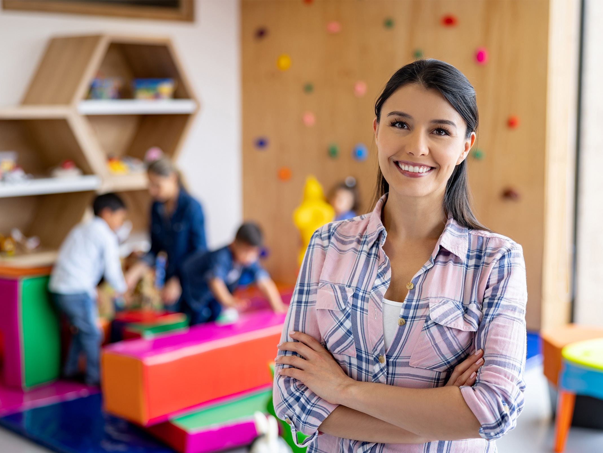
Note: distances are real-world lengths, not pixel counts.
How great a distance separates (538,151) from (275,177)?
2.21m

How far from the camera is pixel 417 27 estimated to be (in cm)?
468

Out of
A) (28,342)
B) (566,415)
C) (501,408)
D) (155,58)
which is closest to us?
(501,408)

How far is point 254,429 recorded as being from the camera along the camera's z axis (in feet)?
9.34

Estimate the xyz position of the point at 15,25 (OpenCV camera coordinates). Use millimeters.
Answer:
(-1872, -1314, 4494)

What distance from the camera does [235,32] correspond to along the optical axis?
19.0ft

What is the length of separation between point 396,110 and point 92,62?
3587mm

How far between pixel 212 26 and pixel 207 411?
362cm

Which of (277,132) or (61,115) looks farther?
(277,132)

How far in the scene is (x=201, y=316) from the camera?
372cm

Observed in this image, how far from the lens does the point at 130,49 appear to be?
5.05 meters

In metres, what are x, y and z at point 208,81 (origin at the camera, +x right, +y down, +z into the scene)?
(-0.76, -1.19, 5.65)

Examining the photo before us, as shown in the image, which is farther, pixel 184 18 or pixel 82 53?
pixel 184 18

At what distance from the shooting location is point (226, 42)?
5.74 meters

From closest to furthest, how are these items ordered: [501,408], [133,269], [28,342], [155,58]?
[501,408] → [28,342] → [133,269] → [155,58]

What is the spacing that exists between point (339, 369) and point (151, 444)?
1.80 meters

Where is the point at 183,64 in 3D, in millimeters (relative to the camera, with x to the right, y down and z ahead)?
(-894, -1225, 5236)

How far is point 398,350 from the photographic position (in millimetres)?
1207

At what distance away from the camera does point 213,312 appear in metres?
3.75

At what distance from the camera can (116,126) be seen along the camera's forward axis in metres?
5.20

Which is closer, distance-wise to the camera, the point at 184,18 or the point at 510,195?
the point at 510,195

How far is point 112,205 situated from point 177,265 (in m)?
0.62

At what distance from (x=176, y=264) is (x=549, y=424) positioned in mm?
2160
